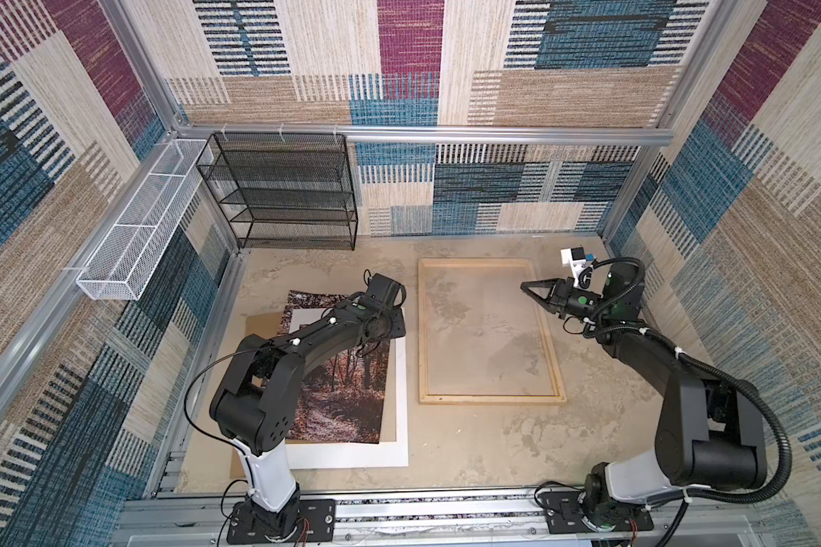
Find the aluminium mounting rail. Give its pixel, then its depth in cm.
(389, 534), 73.8 cm
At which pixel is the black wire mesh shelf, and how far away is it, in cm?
(278, 191), 112.7 cm
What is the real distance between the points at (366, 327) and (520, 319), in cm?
51.2
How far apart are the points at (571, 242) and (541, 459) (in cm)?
72.3
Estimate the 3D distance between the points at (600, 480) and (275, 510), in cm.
55.5
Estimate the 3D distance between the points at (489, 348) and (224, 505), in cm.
67.3
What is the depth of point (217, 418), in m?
0.50
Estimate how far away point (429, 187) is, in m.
1.14
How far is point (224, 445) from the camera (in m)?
0.84
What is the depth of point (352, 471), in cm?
80.9
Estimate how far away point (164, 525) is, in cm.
76.0
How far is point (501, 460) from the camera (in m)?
0.82
